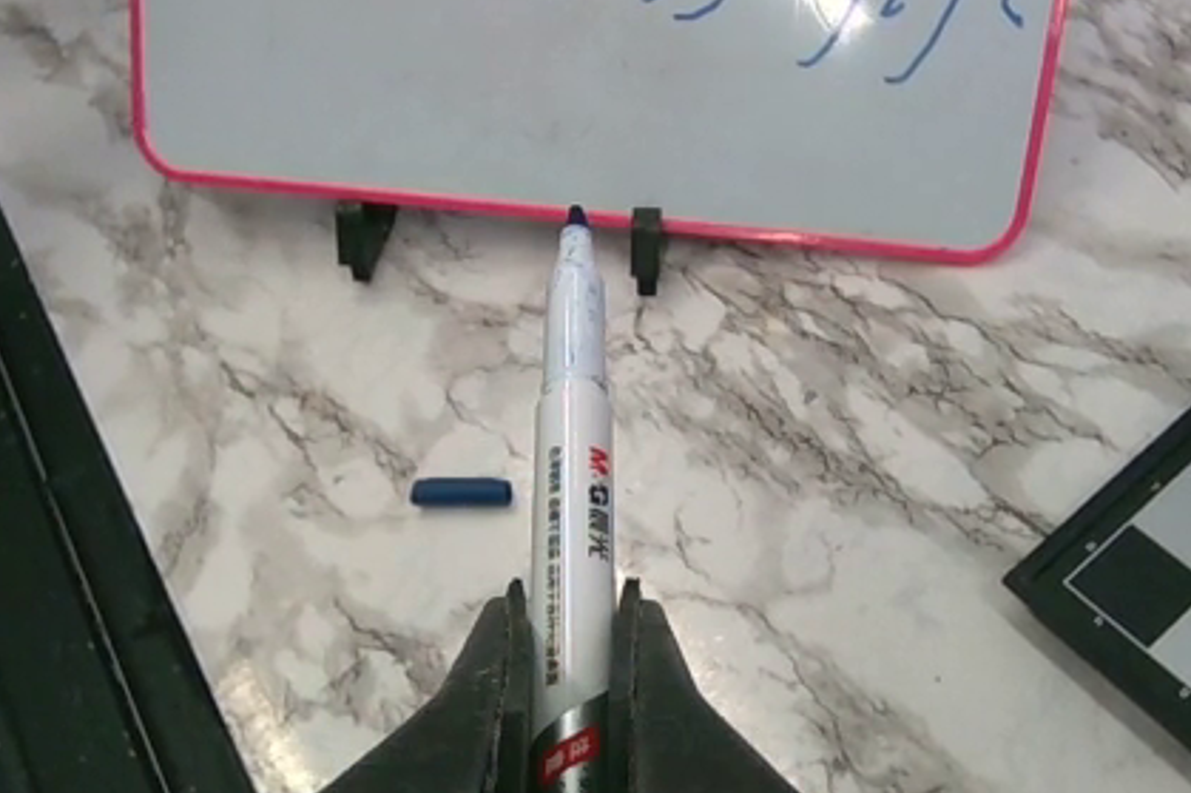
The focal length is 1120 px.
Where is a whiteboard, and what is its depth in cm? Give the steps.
Pixel: (746, 15)
Opposite edges: (135, 27), (1058, 27)
Size in the image = 1058 - 135 = 923 px
Real size: about 41.4 cm
Distance from the camera = focal length * real size / size in the image = 1120 * 41.4 / 923 = 50.2 cm
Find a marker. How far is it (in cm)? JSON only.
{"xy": [575, 484], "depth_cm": 13.5}
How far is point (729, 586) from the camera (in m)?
0.439
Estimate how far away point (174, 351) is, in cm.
54.7
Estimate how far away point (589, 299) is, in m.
0.152
